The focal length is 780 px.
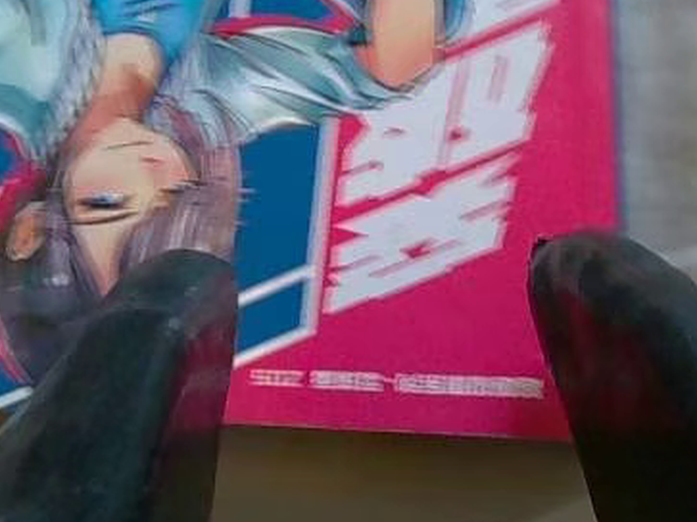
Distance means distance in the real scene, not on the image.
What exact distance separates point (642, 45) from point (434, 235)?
52 mm

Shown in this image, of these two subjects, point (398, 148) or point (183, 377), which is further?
point (398, 148)

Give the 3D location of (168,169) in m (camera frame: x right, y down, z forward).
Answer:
(-0.035, -0.017, 0.148)

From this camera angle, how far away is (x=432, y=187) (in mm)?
136

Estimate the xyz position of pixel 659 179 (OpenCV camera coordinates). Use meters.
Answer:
(0.054, -0.014, 0.131)

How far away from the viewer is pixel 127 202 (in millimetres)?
148

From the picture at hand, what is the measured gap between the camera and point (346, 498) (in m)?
0.14

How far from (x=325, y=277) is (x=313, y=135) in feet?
0.09

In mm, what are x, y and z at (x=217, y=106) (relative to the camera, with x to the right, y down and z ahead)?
(-25, -30, 149)

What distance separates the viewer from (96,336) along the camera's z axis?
0.07 meters

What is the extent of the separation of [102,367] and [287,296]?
0.07 metres

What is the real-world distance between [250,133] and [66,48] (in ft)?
0.14

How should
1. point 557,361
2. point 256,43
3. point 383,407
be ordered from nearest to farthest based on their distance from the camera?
point 557,361 → point 383,407 → point 256,43

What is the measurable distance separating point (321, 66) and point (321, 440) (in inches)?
2.75

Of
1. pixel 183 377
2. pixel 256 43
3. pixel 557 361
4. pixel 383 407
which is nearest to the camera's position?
pixel 183 377

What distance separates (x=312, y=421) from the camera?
0.434 ft

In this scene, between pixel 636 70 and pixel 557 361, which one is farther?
pixel 636 70

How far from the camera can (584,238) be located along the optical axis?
0.10m

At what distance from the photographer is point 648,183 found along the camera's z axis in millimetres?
131

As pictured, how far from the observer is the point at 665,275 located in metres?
0.08

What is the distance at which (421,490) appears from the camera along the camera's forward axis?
0.14 metres

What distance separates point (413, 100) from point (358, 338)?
45 millimetres

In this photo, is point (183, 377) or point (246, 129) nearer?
point (183, 377)
